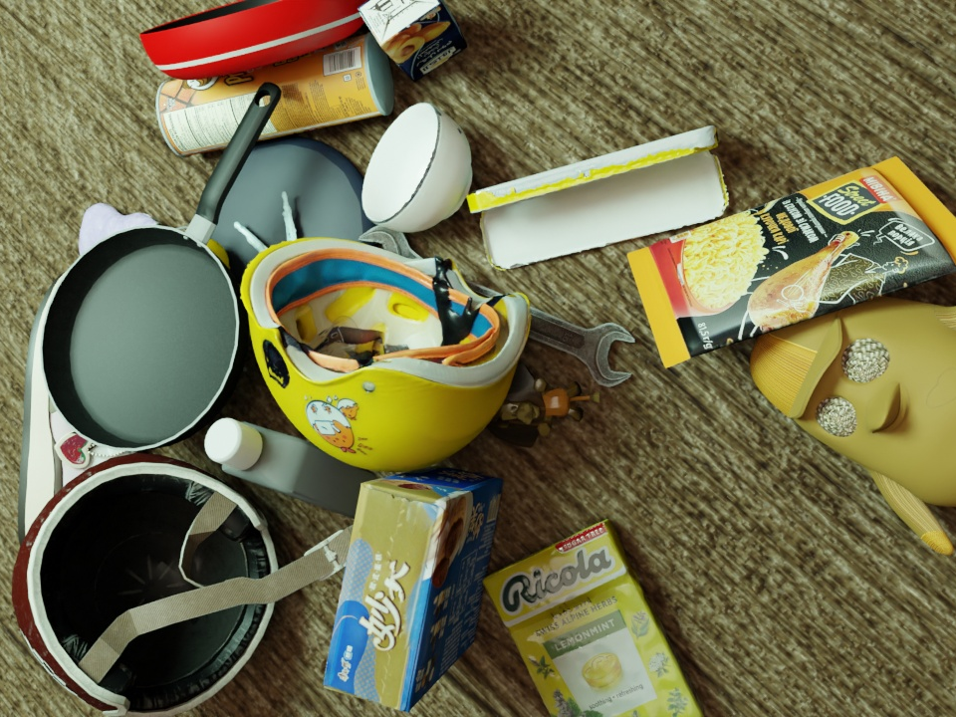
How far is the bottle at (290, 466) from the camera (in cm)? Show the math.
Edge pixels: (206, 435), (359, 490)
Actual size across the view ≈ 14.0 cm
Size in the image = √((359 - 206)² + (490 - 435)²) = 163 px
Focal length ≈ 910 px
Distance = focal length × actual size / size in the image = 910 × 14.0 / 163 = 78.2 cm
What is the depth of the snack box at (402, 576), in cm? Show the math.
Edge pixels: (436, 468), (391, 708)
Actual size across the view ≈ 19.8 cm
Size in the image = √((436 - 391)² + (708 - 468)²) = 244 px
Distance = focal length × actual size / size in the image = 910 × 19.8 / 244 = 73.8 cm
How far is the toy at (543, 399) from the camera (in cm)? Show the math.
Edge pixels: (519, 362), (597, 401)
Actual size across the view ≈ 7.5 cm
Size in the image = √((597 - 519)² + (401 - 362)²) = 87 px
Distance = focal length × actual size / size in the image = 910 × 7.5 / 87 = 78.4 cm
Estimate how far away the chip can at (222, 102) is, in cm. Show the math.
Edge pixels: (158, 118), (391, 70)
Actual size across the view ≈ 22.7 cm
Size in the image = √((391 - 158)² + (118 - 70)²) = 238 px
Distance = focal length × actual size / size in the image = 910 × 22.7 / 238 = 86.8 cm
